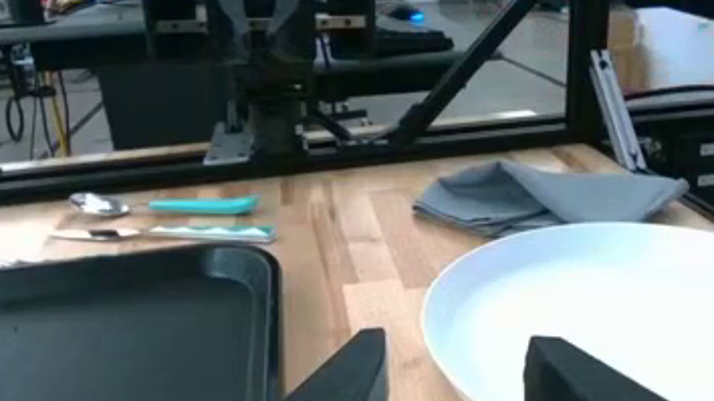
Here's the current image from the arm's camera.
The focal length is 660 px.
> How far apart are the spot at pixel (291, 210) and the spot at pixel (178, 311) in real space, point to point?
approx. 20.9 centimeters
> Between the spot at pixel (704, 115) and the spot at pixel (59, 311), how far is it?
approx. 74.9 centimeters
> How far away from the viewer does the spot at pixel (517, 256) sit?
approx. 45.7 centimeters
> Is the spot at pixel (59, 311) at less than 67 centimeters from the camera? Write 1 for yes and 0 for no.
1
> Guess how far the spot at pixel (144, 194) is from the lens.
approx. 71.7 centimeters
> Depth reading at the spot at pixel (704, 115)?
approx. 79.9 centimeters
